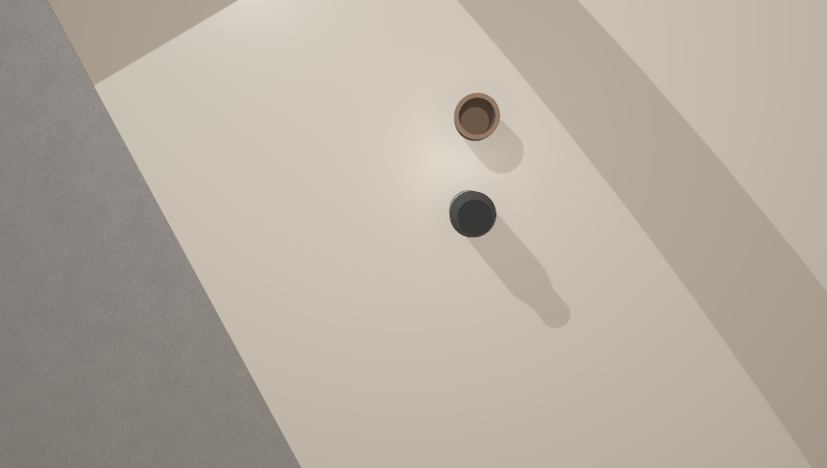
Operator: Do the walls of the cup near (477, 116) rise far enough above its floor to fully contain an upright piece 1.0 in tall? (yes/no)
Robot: yes
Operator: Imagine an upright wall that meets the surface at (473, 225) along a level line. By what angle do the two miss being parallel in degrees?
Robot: 90
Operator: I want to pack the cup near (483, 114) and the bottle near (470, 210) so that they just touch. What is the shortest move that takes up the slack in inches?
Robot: 2.1
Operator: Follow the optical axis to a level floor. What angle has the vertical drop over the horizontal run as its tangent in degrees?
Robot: 83
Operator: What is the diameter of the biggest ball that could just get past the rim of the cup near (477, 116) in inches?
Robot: 1.5
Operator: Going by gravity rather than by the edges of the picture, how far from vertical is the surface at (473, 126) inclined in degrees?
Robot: 90
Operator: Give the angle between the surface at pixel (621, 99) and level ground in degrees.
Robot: 0
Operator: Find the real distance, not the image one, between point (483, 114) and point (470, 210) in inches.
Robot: 6.5
